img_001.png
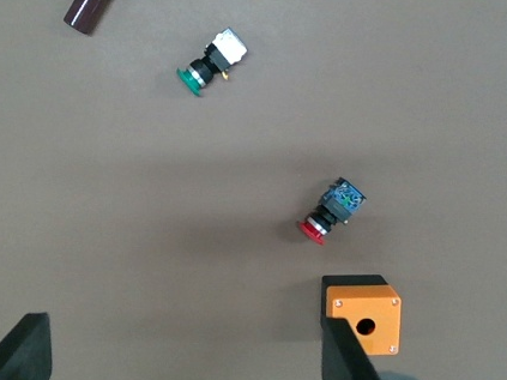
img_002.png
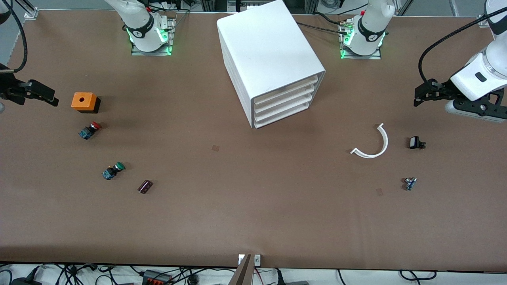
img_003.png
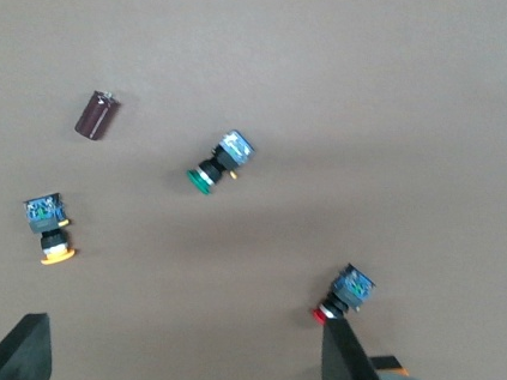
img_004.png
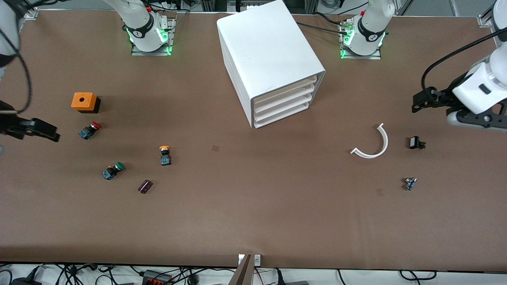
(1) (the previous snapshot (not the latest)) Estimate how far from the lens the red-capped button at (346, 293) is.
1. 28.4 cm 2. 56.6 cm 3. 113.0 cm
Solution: 2
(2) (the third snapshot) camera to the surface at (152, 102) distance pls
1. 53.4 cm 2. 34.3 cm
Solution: 1
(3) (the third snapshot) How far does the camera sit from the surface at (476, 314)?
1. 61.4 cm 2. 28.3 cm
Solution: 1
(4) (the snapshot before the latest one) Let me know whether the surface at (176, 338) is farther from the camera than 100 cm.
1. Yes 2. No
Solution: 2
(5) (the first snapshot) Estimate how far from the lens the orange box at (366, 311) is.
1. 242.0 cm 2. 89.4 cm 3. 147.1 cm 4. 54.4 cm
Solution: 4
